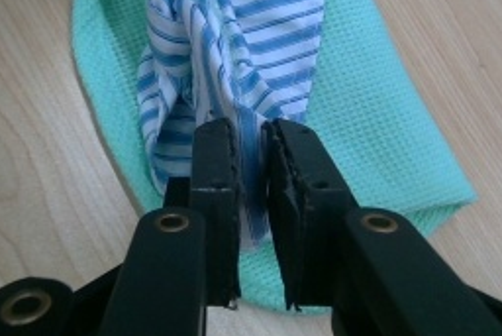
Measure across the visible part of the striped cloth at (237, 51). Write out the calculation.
Real size ≈ 7.1 cm
Edges: (137, 76), (320, 31)
Size in pixels = √((320 - 137)² + (76 - 31)²) = 188 px
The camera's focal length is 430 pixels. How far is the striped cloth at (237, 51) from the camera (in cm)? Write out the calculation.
Distance = focal length × real size / size in pixels = 430 × 7.1 / 188 = 16.2 cm
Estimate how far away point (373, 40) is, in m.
0.169
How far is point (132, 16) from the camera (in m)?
0.165
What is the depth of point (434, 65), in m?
0.202
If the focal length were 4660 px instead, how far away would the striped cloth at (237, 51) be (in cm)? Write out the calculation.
Distance = focal length × real size / size in pixels = 4660 × 7.1 / 188 = 176.0 cm
